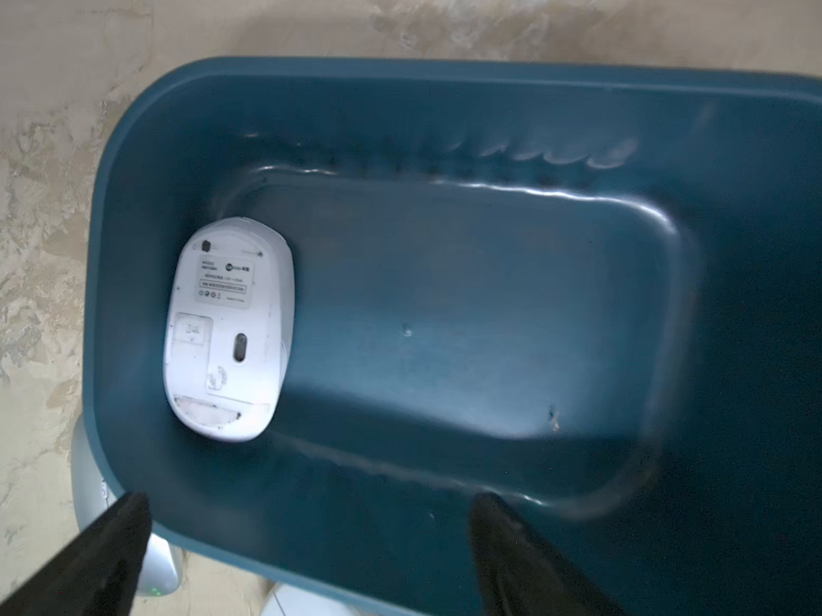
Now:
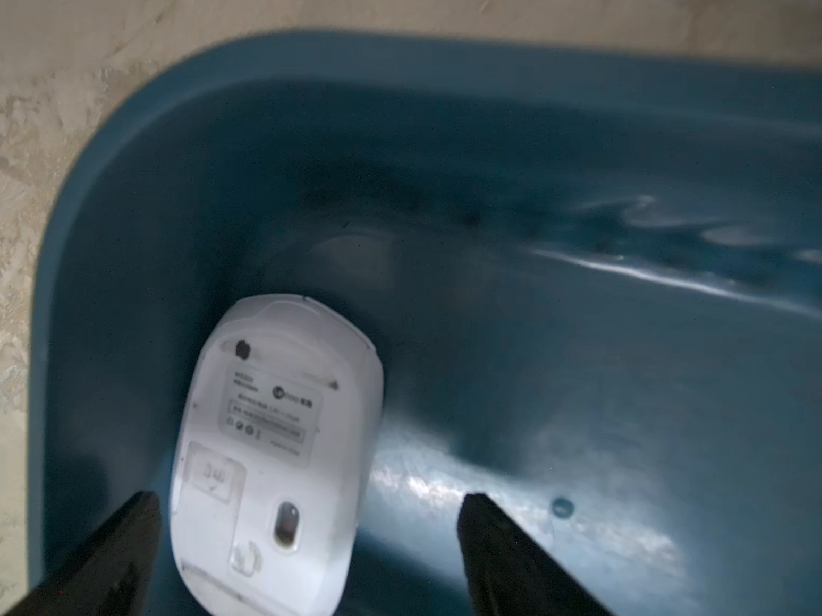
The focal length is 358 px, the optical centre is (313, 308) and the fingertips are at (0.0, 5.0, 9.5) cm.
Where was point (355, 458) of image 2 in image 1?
[276, 295]
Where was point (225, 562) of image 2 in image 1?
[203, 386]
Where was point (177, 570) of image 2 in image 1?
[171, 405]
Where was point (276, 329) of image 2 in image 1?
[224, 230]
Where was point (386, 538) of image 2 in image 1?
[309, 382]
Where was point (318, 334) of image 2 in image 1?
[248, 229]
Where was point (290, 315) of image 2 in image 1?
[233, 223]
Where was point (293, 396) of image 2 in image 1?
[238, 267]
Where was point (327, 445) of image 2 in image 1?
[260, 290]
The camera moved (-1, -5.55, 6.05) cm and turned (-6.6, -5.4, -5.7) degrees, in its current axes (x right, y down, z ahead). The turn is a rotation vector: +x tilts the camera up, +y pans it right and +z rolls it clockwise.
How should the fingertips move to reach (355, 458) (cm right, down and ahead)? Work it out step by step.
Match in image 1: (276, 295)
Lens distortion: small
Corrected for the turn = (276, 295) rotated by (6.6, 5.4, 5.7) degrees = (313, 252)
Shift in y = 252 - 458 = -206 px
Pixels from centre = 252 - 308 = -56 px
Depth = (focal length * move down - pixels from centre * move ahead) / shift = (358 * (-5.55) - (-56) * 6.05) / (-206) = (-1986.9 - (-338.8)) / (-206) = -1648.1 / (-206) = 8.0 cm
Right of the camera: about 0.9 cm
Down from the camera: about 3.2 cm
From the fingertips = (right, down, depth) - fingertips = (0.9, 3.2, 8.0) - (0.0, 5.0, 9.5) = (0.9, -1.8, -1.5) cm
Between the fingers? no
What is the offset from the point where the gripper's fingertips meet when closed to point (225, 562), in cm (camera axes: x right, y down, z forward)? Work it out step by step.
Match in image 1: (203, 386)
Lens distortion: small
Corrected for the turn = (203, 386) rotated by (6.6, 5.4, 5.7) degrees = (236, 333)
Shift in y = 333 - 562 = -229 px
Pixels from centre = 333 - 308 = 25 px
Depth = (focal length * move down - pixels from centre * move ahead) / shift = (358 * (-5.55) - 25 * 6.05) / (-229) = (-1986.9 - 151.25) / (-229) = -2138.15 / (-229) = 9.3 cm
Right of the camera: about -2.3 cm
Down from the camera: about 6.2 cm
From the fingertips = (right, down, depth) - fingertips = (-2.3, 6.2, 9.3) - (0.0, 5.0, 9.5) = (-2.3, 1.2, -0.2) cm
Between the fingers? maybe
